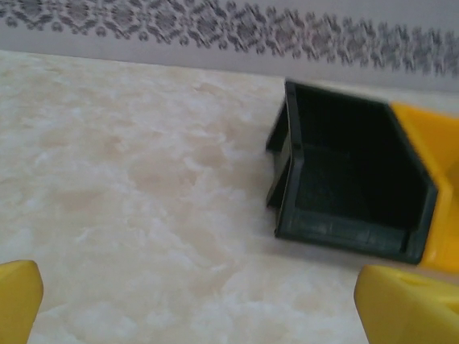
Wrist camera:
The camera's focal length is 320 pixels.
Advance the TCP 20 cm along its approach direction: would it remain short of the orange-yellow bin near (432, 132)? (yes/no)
Yes.
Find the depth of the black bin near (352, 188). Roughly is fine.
Approximately 35 cm.
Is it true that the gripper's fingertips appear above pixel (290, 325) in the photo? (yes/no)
Yes.
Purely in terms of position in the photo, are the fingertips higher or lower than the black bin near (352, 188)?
In the photo, the fingertips appear lower than the black bin near (352, 188).
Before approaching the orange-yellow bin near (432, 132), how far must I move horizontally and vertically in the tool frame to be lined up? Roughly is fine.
The gripper should go 26 cm right and 5 cm down.
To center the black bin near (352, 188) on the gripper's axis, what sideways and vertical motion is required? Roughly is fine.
The in-plane displacement from the gripper axis to the black bin near (352, 188) amounts to 17 cm right and 11 cm down.
